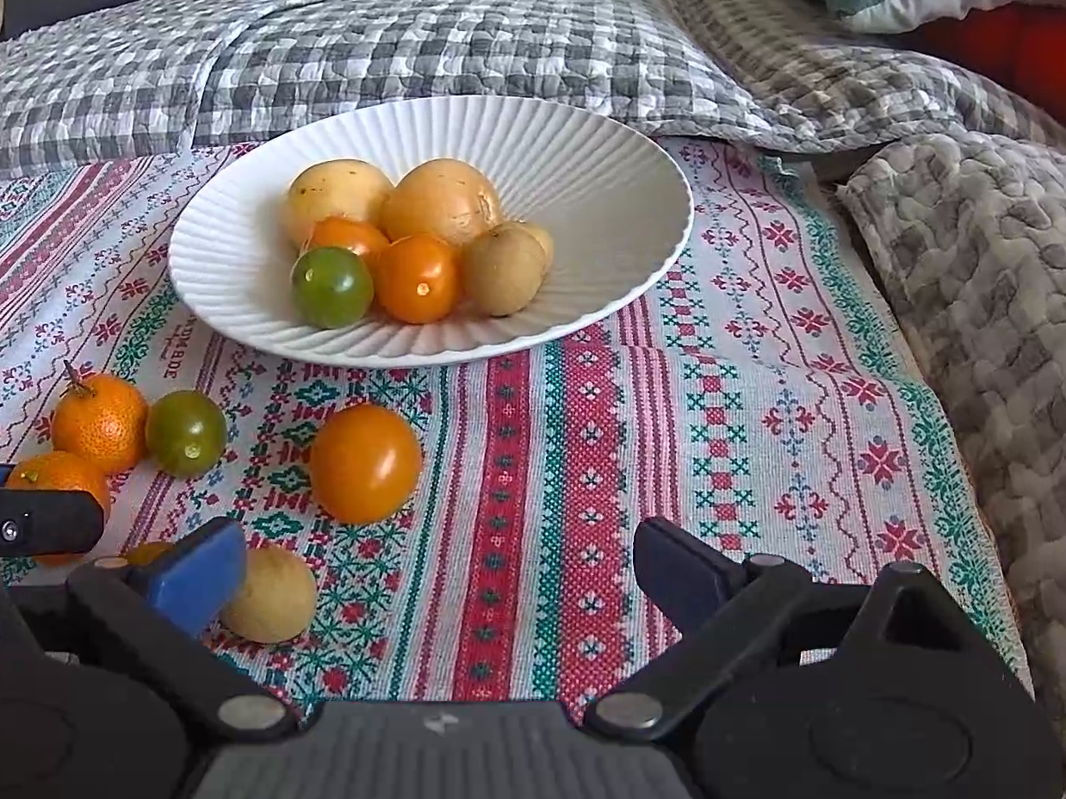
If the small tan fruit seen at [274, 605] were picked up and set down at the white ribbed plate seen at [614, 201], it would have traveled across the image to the right.
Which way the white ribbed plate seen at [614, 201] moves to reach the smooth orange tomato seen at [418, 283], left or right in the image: left.
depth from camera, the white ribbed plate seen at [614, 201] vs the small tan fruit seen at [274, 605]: farther
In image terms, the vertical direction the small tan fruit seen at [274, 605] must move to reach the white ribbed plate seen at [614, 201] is up.
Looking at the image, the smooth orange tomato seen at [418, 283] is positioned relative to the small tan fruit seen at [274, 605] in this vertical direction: up.
